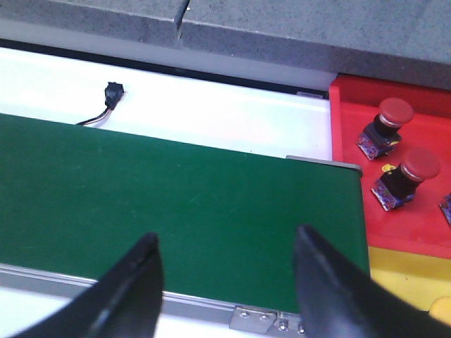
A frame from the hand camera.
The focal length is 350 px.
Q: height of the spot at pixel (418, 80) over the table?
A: 6.4 centimetres
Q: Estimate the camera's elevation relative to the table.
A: 35.2 centimetres
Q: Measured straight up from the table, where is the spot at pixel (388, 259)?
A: 1.9 centimetres
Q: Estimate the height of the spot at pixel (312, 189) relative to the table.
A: 7.0 centimetres
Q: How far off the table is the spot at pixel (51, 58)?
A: 0.0 centimetres
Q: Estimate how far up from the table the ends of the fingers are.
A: 23.9 centimetres
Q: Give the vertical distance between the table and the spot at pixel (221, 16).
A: 9.5 centimetres
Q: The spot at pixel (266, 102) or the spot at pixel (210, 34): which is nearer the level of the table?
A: the spot at pixel (266, 102)
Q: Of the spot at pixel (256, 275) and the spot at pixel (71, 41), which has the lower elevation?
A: the spot at pixel (71, 41)
